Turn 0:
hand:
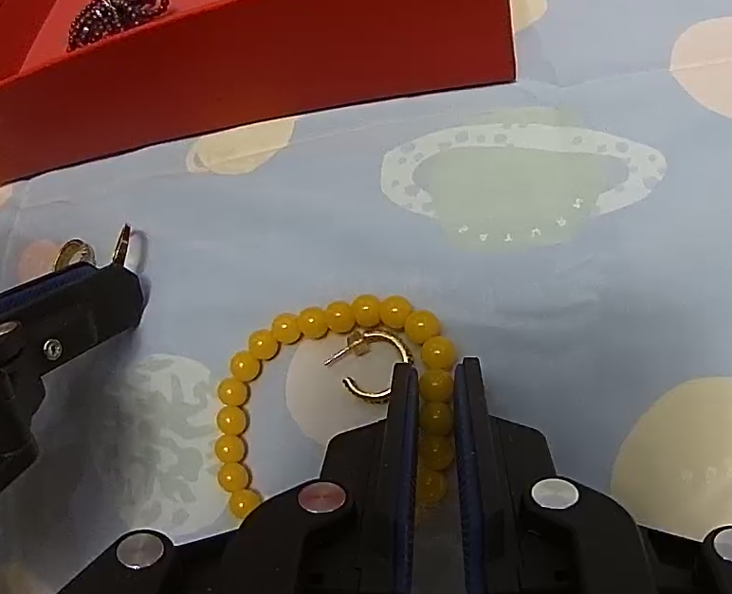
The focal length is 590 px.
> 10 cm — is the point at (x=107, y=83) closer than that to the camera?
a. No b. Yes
a
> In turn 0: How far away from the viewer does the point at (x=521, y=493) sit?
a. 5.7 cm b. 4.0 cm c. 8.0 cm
c
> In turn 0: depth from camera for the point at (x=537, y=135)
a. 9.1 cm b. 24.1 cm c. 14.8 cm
c
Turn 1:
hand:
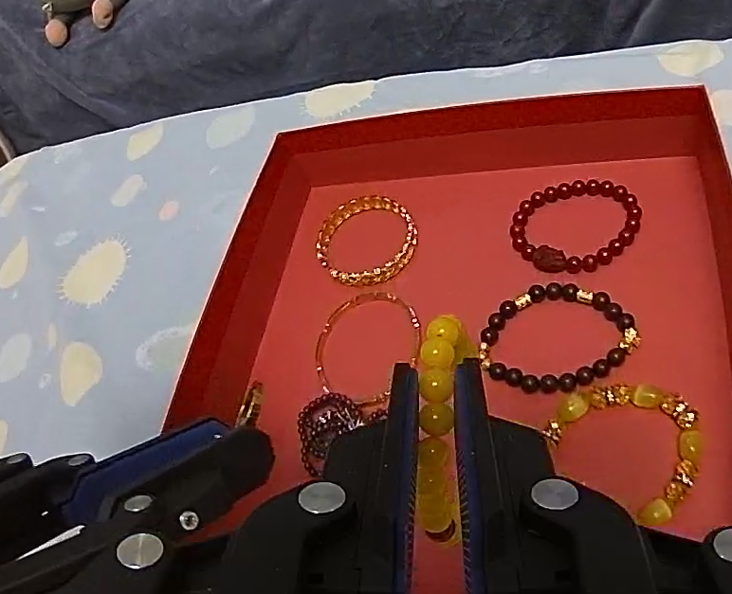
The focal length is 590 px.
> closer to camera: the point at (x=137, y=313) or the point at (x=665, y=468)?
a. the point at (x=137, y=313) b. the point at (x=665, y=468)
b
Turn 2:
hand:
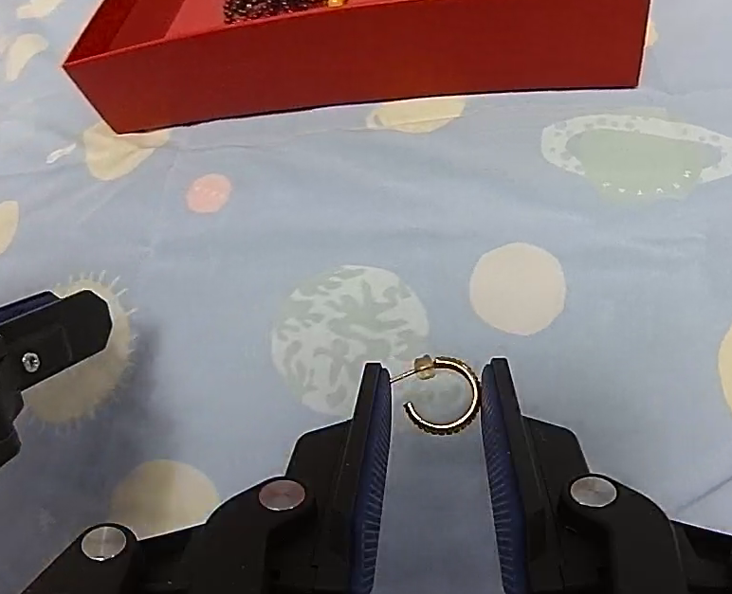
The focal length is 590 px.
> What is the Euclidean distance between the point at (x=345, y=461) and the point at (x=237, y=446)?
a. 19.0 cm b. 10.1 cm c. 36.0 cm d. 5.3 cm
b
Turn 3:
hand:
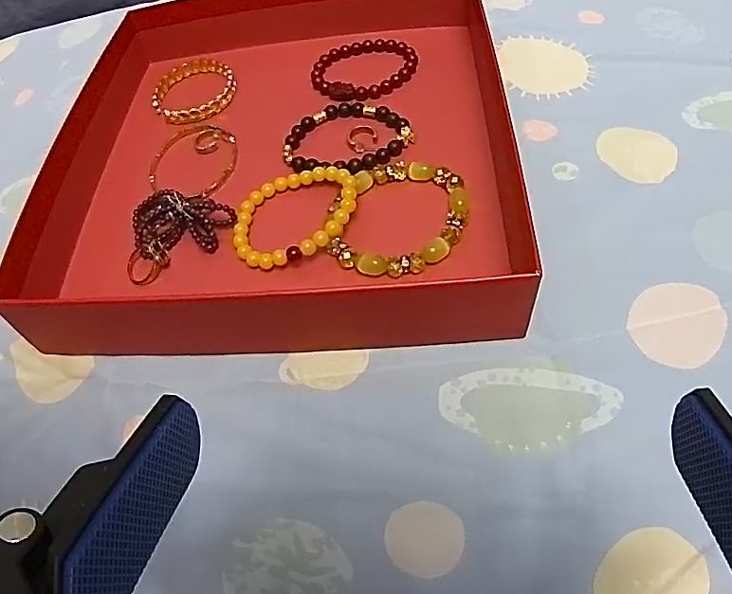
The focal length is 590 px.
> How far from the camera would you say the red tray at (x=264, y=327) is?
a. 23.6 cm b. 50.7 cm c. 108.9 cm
a
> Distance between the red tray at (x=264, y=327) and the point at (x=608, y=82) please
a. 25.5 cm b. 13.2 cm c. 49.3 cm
a
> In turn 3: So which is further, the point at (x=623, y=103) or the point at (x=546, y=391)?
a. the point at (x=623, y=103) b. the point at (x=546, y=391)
a
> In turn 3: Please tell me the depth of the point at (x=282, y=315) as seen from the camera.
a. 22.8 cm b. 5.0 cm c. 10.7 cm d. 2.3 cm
a
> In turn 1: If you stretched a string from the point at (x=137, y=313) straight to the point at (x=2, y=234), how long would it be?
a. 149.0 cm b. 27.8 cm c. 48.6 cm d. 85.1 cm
b
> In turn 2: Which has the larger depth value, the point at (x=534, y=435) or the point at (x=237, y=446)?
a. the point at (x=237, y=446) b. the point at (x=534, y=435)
a
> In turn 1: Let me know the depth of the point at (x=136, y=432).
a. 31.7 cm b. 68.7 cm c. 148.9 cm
a
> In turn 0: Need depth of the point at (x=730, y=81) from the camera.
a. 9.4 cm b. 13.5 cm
b
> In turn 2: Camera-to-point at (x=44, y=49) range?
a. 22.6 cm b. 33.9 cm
b
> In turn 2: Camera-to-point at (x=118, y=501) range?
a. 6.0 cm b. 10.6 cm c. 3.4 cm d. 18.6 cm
d
